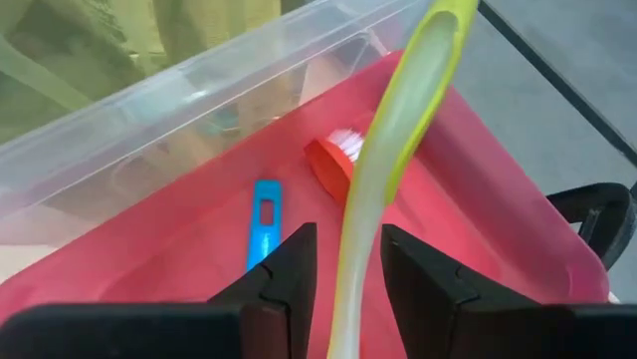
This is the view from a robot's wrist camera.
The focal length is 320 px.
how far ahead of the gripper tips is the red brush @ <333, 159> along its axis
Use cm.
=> 9.8
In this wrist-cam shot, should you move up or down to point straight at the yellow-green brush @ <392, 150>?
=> up
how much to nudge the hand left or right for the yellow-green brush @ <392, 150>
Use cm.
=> right: 1.3
